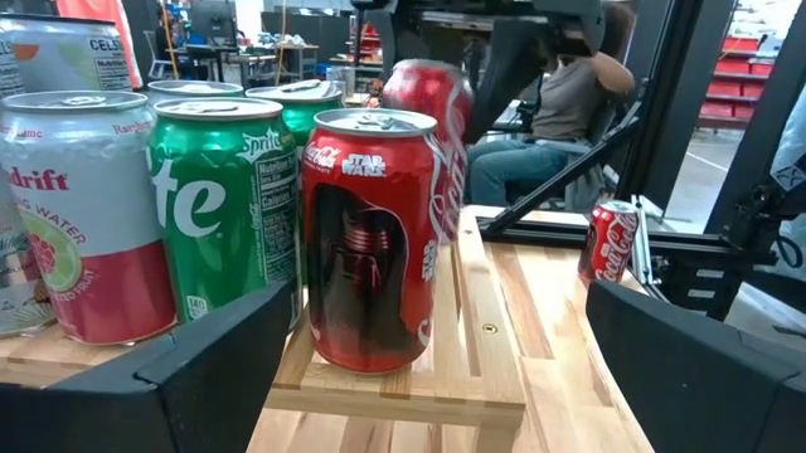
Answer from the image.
Would a gripper nudging the green Sprite can near (x=227, y=201) straight to the image's vertical midline push it left or right?
Options: left | right
=> right
Compared with the red Coca-Cola can near (x=372, y=239), which side edge of the frame is the green Sprite can near (x=227, y=201) closer to, right or left?
Options: right | left
=> left
